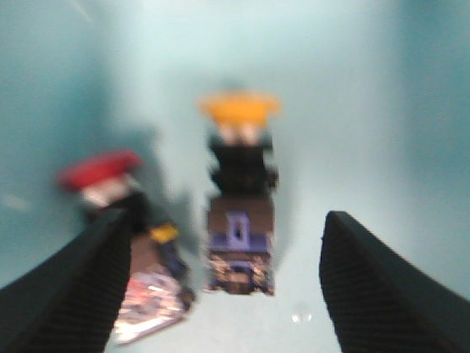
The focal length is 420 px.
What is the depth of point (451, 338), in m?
0.061
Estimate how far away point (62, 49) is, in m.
0.194
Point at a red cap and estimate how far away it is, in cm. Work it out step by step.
Position in the image: (113, 164)
Opposite edges: (59, 183), (136, 155)
Size in pixels = √((136 − 59)² + (183 − 155)²) = 82 px
Physical size ≈ 3.7 cm
Distance = focal length × physical size / size in pixels = 420 × 3.7 / 82 = 19.0 cm
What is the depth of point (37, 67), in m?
0.178
